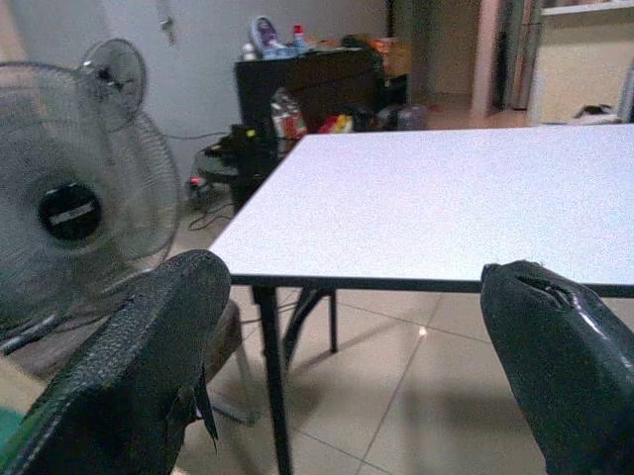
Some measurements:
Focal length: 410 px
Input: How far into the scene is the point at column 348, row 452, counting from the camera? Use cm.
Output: It's roughly 87.1 cm from the lens.
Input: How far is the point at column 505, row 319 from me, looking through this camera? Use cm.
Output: The depth is 8.8 cm.
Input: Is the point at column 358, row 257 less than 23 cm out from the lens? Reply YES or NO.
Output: NO.
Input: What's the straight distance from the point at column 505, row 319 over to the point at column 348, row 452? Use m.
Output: That's roughly 0.904 m.
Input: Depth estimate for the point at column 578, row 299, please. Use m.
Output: I'd say 0.073 m.
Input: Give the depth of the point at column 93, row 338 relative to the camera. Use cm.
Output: 6.6 cm or so.
